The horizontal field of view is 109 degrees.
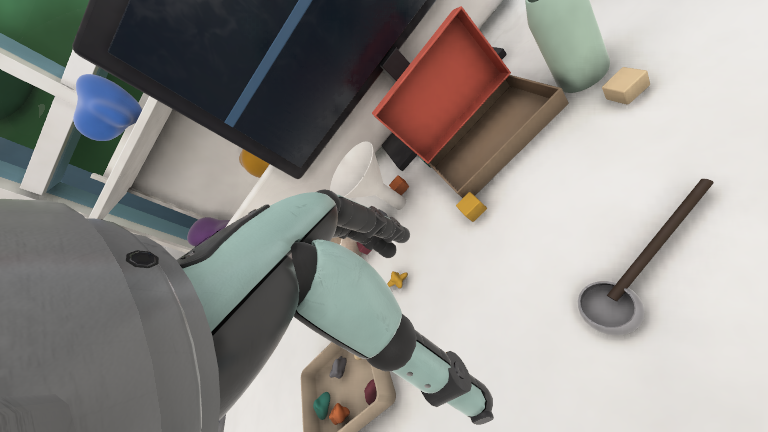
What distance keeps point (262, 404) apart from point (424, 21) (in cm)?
83.7

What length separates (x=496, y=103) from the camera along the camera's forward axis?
1.487 ft

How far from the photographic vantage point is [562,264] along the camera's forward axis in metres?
0.283

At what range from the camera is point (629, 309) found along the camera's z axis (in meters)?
0.231

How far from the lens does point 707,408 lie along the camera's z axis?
0.184 m

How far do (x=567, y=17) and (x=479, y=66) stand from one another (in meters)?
0.147

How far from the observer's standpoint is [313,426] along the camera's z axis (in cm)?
41.2

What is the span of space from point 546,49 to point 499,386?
1.241 feet

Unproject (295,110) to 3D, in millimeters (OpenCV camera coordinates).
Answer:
(-165, -196, 513)

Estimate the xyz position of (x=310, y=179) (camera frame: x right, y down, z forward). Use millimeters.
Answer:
(-175, -87, 656)

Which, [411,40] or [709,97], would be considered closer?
[709,97]

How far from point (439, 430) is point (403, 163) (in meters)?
0.428

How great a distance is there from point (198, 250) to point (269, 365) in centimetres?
67.6

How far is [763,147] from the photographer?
21.7 centimetres

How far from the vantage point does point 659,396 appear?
20.0 centimetres

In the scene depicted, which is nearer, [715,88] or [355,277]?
[355,277]

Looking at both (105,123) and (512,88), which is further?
(105,123)

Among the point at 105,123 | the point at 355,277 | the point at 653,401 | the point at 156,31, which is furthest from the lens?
the point at 105,123

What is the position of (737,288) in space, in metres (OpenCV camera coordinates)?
(0.252, 0.052, 0.196)

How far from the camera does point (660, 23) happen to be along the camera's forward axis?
31.9cm

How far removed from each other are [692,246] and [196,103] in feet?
2.131

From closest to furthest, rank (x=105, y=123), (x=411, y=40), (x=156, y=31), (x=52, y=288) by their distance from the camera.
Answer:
(x=52, y=288)
(x=156, y=31)
(x=411, y=40)
(x=105, y=123)

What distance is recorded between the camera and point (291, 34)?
0.447m
